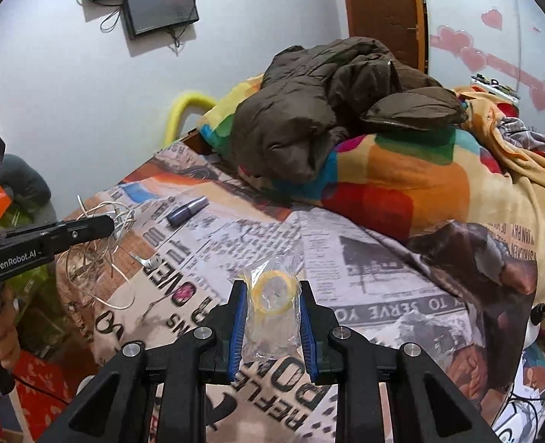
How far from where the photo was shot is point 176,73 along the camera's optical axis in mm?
1045

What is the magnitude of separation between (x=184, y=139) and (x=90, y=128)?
639 millimetres

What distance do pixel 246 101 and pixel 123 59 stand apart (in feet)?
3.33

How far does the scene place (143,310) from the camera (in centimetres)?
28.2

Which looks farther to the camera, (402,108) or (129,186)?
(129,186)

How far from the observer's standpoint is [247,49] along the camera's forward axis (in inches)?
50.94

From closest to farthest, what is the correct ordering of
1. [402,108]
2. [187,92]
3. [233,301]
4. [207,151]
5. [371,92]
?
[233,301], [402,108], [371,92], [207,151], [187,92]

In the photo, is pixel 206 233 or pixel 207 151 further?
pixel 207 151

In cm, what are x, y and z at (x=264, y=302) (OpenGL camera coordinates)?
(-0.4, -4.3, -12.0)

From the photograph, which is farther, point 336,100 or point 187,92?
point 187,92

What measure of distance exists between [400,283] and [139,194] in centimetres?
55.5

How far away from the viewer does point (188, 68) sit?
1.08 metres

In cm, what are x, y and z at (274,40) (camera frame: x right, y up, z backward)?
(2.5, 139.5, -140.5)

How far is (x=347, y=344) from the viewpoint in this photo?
0.07 m

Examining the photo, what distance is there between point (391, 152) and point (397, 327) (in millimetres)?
269

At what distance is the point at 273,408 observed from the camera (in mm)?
180

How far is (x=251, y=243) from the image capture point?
344 millimetres

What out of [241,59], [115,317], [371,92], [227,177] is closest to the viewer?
[115,317]

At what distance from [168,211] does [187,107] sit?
1030 millimetres

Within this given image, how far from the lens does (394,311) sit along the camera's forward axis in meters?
0.23

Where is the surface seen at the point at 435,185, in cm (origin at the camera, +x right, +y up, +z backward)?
(25.8, 5.9, -30.3)

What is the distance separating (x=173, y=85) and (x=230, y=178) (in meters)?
0.88

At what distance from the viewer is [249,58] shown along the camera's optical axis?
1.34 m
